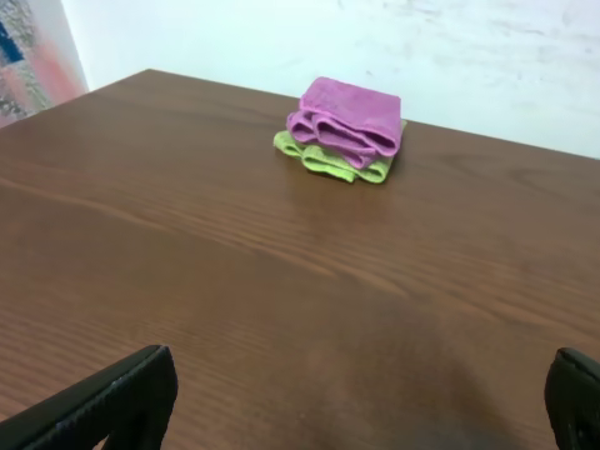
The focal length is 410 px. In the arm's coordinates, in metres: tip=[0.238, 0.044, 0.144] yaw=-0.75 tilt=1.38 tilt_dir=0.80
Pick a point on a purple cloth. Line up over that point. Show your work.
Purple cloth: at (348, 118)
Going straight down, the gripper lands: below the picture
Offset right in the picture ≈ -0.003 m
Offset up in the picture ≈ 0.364 m
Picture right, in the arm's axes = (cos(yaw), sin(yaw)) = (cos(-0.75), sin(-0.75)) = (0.732, -0.682)
Picture up, in the arm's axes = (-sin(yaw), cos(yaw)) = (0.682, 0.732)
Move = offset right × picture right + offset up × picture up = -0.003 × (0.732, -0.682) + 0.364 × (0.682, 0.732) = (0.246, 0.268) m
Goal = tip + move = (0.238, 0.044) + (0.246, 0.268) = (0.484, 0.312) m
Distance to move = √(0.246² + 0.268²) = 0.364 m
Already lined up (within 0.02 m)? 0.364 ≥ 0.02, so no
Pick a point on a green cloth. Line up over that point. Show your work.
Green cloth: at (323, 160)
Going straight down, the gripper lands: below the picture
Offset right in the picture ≈ -0.026 m
Offset up in the picture ≈ 0.345 m
Picture right, in the arm's axes = (cos(yaw), sin(yaw)) = (cos(-0.75), sin(-0.75)) = (0.732, -0.682)
Picture up, in the arm's axes = (-sin(yaw), cos(yaw)) = (0.682, 0.732)
Move = offset right × picture right + offset up × picture up = -0.026 × (0.732, -0.682) + 0.345 × (0.682, 0.732) = (0.216, 0.270) m
Goal = tip + move = (0.238, 0.044) + (0.216, 0.270) = (0.454, 0.314) m
Distance to move = √(0.216² + 0.270²) = 0.346 m
Already lined up (within 0.02 m)? 0.346 ≥ 0.02, so no
